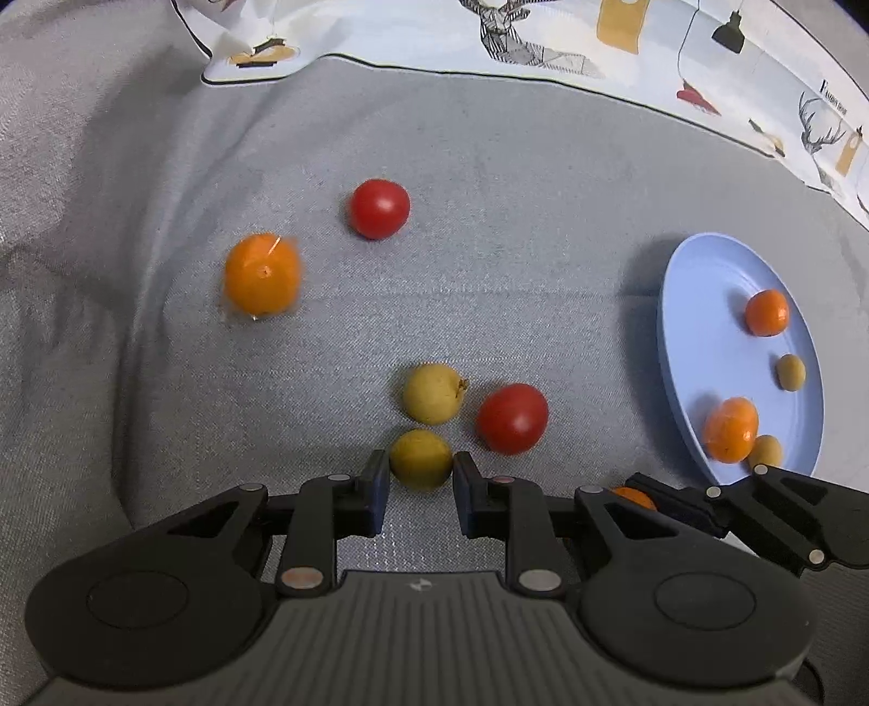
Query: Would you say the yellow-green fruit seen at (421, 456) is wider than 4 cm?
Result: No.
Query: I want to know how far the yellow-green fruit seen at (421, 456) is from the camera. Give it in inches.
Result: 5.8 in.
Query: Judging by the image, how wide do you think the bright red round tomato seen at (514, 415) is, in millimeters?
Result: 34 mm.
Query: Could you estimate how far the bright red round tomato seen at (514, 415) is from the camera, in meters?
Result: 0.171 m.
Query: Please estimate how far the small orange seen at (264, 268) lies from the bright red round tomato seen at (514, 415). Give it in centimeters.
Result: 12.6 cm.
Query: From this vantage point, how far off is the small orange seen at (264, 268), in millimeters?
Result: 163 mm.
